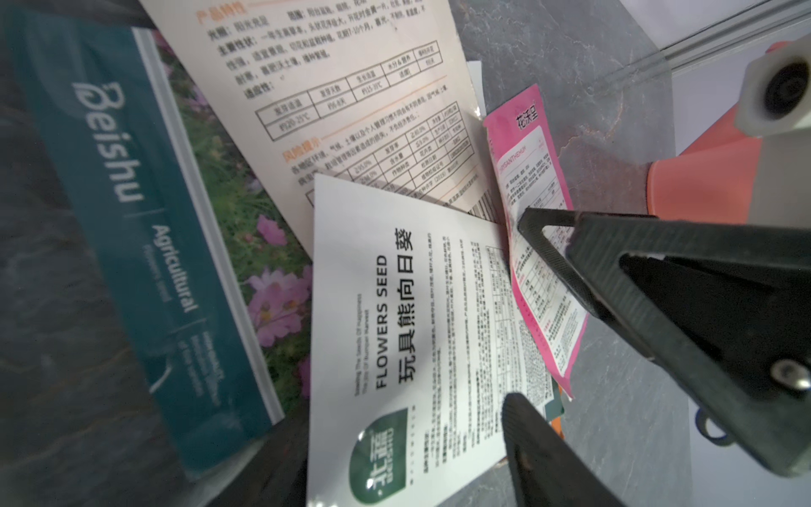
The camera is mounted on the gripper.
What is the distance that the fingertips are from the white packet near (417, 307), in cm? Round it. 4 centimeters
relative position of the cream packet near (350, 96) wrt fingertips in gripper coords
Give it in cm. Round it. Left: 2 centimeters / up: 9 centimeters / forward: 6 centimeters
Relative to my gripper, is the pink packet near (523, 132) on the left or the right? Right
The pink packet near (523, 132) — depth, in cm? Round it. 19 centimeters
Please tell me how far I should go up or down in the gripper's own frame to center on the teal packet near (145, 242). Give it in cm. Round it. Up: 6 centimeters
What's the lateral misalignment of the teal packet near (145, 242) relative to the jaws, in cm? Round it. Left: 7 centimeters
